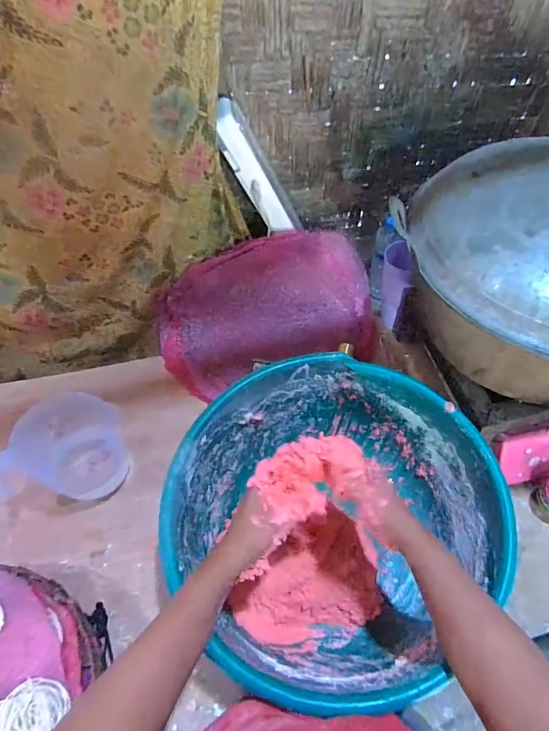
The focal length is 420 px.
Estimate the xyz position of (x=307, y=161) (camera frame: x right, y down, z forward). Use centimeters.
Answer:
(7.5, -40.7, 85.6)

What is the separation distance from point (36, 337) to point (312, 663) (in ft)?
2.52

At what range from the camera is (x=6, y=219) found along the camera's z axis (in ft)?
2.32

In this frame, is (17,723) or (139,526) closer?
(17,723)

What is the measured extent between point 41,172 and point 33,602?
1.912 feet

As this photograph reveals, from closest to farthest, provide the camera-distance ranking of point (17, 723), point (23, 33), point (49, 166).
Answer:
point (17, 723) → point (23, 33) → point (49, 166)

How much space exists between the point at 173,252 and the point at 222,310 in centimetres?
14.9

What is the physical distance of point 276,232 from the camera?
0.84 meters

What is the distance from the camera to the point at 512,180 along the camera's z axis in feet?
1.72

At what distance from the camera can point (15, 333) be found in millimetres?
875

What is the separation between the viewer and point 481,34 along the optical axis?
711 millimetres

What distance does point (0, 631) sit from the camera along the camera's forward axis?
0.54 meters

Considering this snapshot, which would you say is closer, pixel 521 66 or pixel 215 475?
pixel 215 475

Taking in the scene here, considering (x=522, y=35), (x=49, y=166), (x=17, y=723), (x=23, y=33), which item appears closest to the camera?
(x=17, y=723)

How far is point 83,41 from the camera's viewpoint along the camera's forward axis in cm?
55.1

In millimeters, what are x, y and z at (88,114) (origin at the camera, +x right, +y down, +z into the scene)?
(-242, -335, 612)

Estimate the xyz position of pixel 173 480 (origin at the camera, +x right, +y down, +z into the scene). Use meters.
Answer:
(-0.123, 0.148, 0.548)

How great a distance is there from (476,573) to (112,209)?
77.0 centimetres

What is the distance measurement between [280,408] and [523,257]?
419 millimetres

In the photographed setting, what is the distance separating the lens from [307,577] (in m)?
0.57

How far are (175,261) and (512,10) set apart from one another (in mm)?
728

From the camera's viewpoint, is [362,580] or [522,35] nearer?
[362,580]

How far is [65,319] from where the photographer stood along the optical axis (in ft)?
2.88
